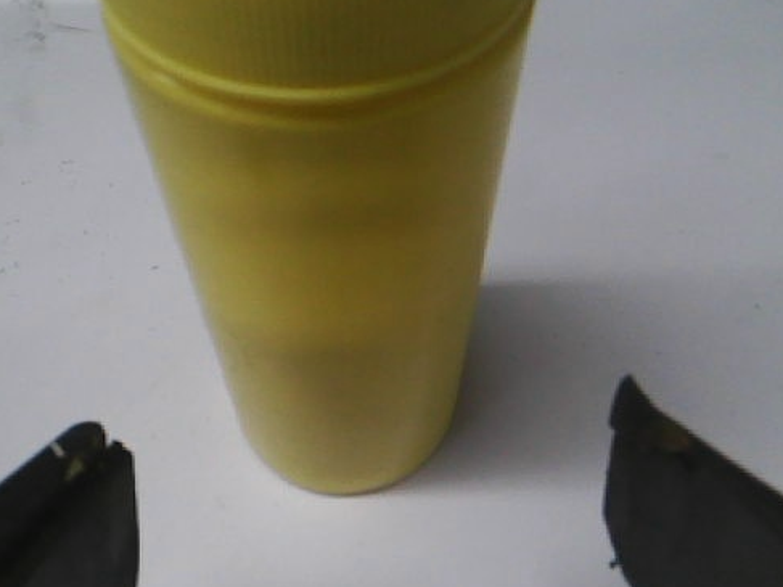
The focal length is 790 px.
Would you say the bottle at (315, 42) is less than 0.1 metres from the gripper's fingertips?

Yes.

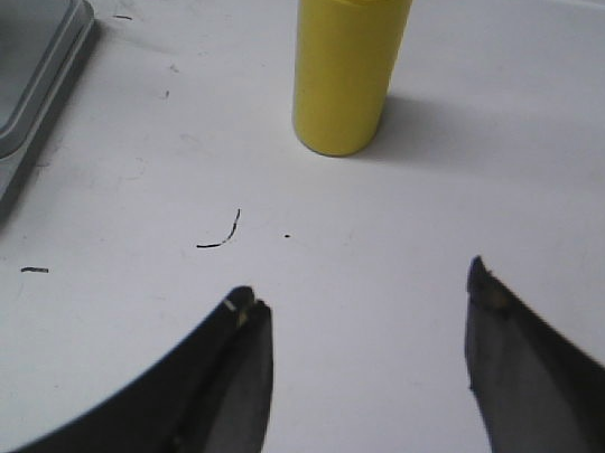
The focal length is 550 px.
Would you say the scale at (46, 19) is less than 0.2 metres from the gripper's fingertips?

No.

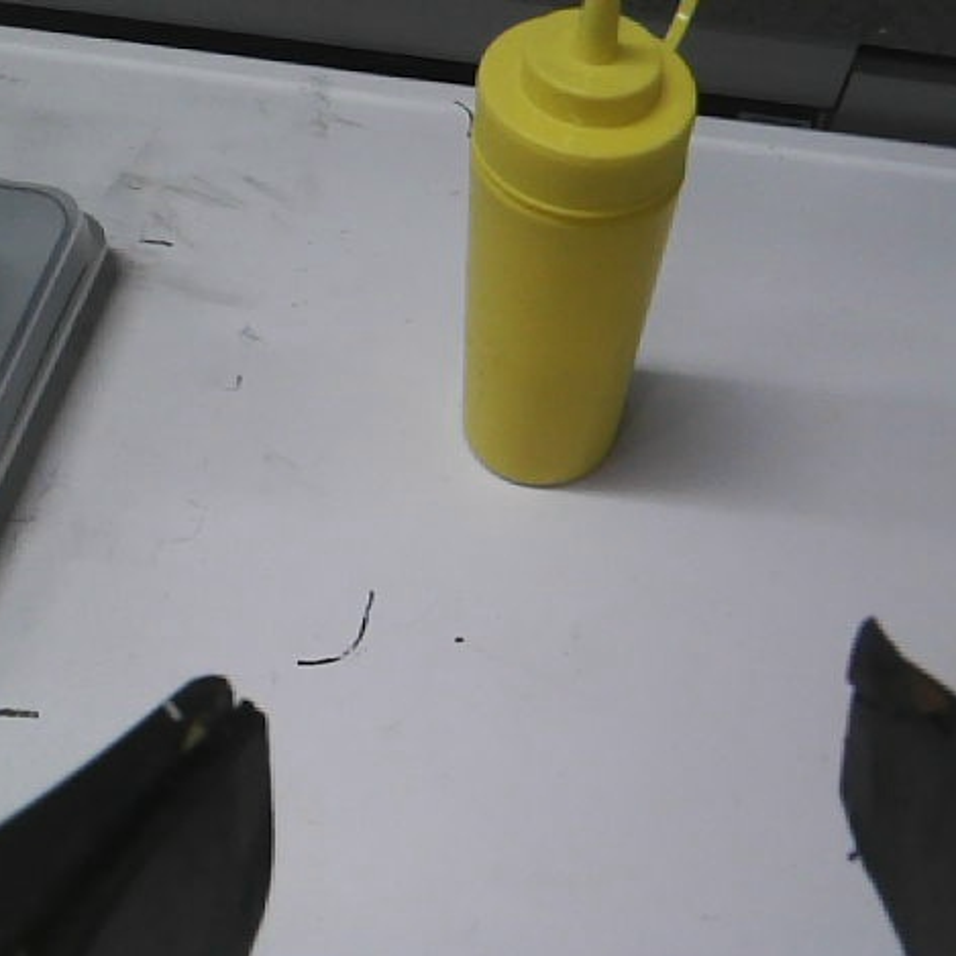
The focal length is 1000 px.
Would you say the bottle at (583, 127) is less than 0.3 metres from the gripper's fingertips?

Yes.

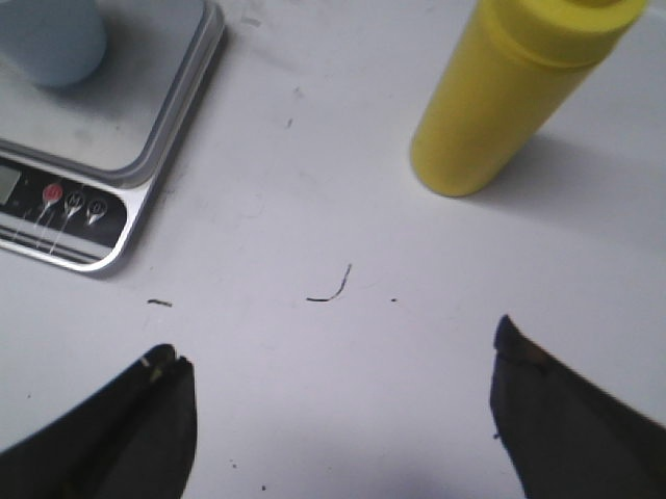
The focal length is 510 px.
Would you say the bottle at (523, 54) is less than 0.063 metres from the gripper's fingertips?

No.

